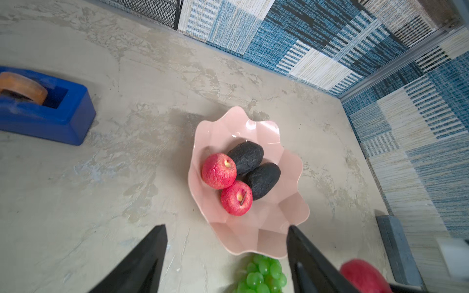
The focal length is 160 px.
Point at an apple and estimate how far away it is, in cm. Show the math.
Location: (237, 194)
Edge pixels: (224, 208), (250, 189)
Size in pixels = √((250 - 224)² + (208 - 189)²) = 32 px
Real size ≈ 5.3 cm
Depth = focal length · real size / size in pixels = 160 · 5.3 / 32 = 26.5 cm
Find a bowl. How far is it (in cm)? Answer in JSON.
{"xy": [254, 232], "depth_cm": 28.6}
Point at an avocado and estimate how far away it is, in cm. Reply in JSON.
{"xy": [261, 179], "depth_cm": 30.9}
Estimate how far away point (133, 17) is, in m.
0.397
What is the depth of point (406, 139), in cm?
60.1
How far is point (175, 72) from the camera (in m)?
0.387
